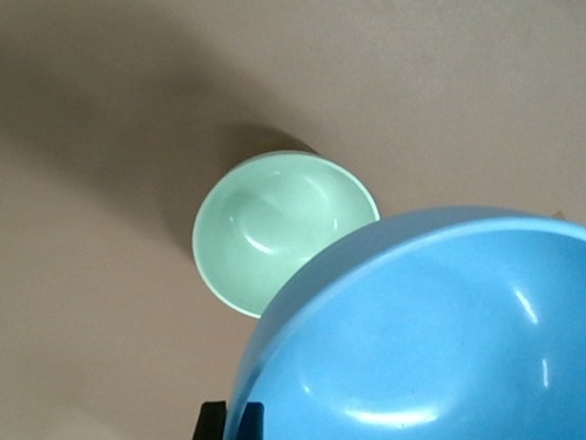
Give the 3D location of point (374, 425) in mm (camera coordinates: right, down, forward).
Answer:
(29, 73, 188)

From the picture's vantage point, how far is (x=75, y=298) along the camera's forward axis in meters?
0.443

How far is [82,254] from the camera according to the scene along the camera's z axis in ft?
1.396

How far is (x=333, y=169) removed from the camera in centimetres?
36.0

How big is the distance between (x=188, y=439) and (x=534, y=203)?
39.5cm

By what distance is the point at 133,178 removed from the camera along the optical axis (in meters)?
0.402

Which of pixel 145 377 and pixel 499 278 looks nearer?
pixel 499 278

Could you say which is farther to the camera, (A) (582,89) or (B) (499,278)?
(A) (582,89)

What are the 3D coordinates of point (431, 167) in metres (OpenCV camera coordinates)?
(0.109, -0.041, 0.423)

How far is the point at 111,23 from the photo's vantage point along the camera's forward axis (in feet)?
1.156

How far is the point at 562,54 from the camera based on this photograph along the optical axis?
39.4 centimetres

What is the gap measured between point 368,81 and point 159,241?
20.6 cm

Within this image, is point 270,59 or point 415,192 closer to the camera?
point 270,59

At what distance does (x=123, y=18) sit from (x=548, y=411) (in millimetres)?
330

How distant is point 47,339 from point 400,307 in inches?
15.24

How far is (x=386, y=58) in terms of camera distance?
0.382 meters

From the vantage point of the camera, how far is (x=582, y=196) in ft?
1.467

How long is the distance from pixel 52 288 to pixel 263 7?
28.3 centimetres

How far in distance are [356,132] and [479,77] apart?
0.316 ft

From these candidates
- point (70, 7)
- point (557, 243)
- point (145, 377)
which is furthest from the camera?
point (145, 377)

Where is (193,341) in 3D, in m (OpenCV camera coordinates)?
(-0.090, 0.111, 0.476)

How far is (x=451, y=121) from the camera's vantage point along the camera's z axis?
40.8cm

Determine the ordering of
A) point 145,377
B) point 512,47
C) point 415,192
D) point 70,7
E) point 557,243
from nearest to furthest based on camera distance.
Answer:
1. point 557,243
2. point 70,7
3. point 512,47
4. point 415,192
5. point 145,377
